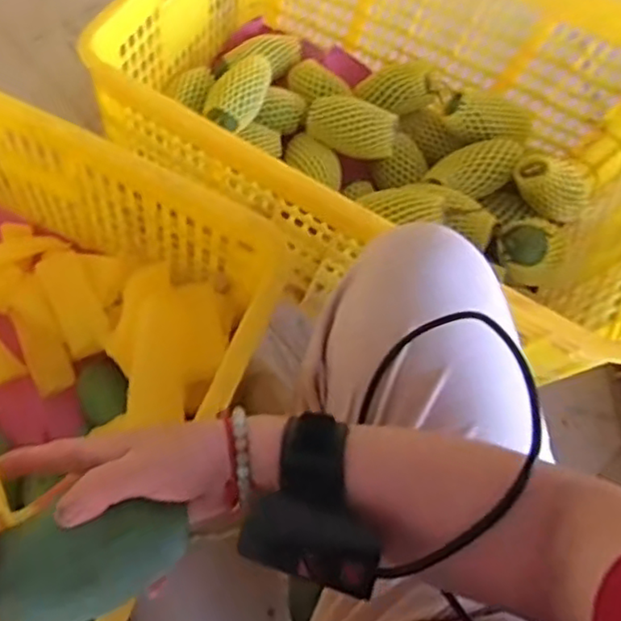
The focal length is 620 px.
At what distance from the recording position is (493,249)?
0.844m

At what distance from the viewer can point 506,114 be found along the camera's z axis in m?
0.904

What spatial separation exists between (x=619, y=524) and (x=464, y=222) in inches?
20.40

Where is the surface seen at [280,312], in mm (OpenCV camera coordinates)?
(-50, -6, 863)

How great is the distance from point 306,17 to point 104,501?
2.725 ft

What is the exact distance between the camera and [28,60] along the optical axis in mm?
920

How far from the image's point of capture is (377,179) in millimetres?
925

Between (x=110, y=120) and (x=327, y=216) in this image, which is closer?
(x=327, y=216)

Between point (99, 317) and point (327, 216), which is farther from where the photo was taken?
point (99, 317)

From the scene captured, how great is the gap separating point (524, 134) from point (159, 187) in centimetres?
59.2

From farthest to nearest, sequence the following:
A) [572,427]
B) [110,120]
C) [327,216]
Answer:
[572,427]
[110,120]
[327,216]

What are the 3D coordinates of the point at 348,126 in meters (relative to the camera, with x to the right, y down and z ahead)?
(0.047, -0.263, 0.859)

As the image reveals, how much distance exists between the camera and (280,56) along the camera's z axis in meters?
0.938

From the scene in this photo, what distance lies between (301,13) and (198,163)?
1.391 feet

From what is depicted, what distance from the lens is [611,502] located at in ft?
1.134

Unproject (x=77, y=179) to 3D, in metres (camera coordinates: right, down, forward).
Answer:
(-0.252, -0.141, 0.617)

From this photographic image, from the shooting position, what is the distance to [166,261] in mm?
708

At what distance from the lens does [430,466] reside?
39.2 centimetres

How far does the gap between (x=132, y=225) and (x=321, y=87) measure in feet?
1.378

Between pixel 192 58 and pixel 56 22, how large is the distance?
313 millimetres

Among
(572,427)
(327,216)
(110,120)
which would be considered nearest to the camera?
(327,216)

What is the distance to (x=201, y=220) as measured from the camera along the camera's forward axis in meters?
0.588
